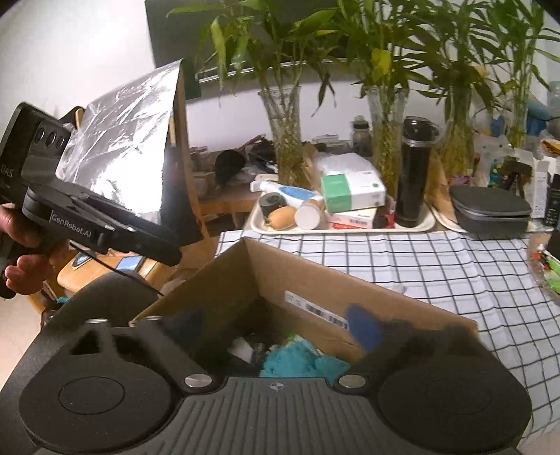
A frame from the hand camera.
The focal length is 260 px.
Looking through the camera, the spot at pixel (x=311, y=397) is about 2.0 inches away.
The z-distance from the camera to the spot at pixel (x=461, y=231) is 19.2 inches.
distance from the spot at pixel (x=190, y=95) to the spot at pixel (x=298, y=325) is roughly 30.8 inches
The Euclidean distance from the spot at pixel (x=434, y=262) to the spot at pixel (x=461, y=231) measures 5.2 inches.
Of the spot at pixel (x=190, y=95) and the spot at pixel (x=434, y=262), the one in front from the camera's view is the spot at pixel (x=434, y=262).
